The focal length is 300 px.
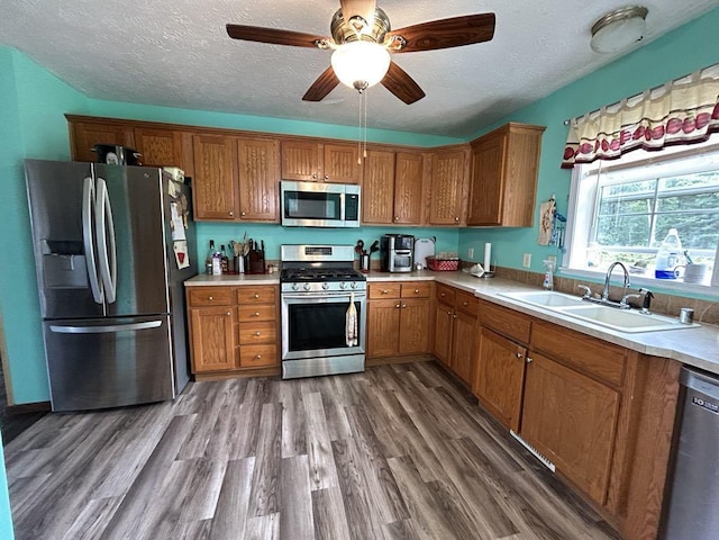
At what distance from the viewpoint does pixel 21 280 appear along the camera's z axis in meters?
2.13

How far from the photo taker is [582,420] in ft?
4.90

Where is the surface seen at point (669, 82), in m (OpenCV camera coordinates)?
(1.72, -1.04, 1.64)

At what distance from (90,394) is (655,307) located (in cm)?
384

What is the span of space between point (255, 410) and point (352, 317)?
1.06 metres

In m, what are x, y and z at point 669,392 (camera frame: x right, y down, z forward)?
(1.26, 0.49, 1.20)

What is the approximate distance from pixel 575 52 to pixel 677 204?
1114 millimetres

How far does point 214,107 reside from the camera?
2.81m

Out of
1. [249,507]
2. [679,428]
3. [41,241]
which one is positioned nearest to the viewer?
[679,428]

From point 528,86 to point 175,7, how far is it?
94.4 inches

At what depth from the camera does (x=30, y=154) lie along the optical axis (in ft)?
6.91

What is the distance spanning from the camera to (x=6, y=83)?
1968 mm

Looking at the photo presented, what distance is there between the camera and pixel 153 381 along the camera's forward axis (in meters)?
2.30

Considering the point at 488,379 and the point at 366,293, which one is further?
the point at 366,293

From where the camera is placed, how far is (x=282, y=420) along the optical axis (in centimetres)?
217

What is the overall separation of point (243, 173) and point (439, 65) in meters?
1.92

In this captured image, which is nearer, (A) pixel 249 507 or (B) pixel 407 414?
(A) pixel 249 507

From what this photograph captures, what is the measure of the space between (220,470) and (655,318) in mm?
2575

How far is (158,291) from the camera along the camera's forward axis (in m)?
2.24

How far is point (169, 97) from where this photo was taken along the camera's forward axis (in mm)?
2600

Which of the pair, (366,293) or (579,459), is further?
(366,293)

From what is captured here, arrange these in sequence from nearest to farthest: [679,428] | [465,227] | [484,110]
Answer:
[679,428] → [484,110] → [465,227]

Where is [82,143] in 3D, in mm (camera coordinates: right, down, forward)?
(-2356, -1075, 2514)
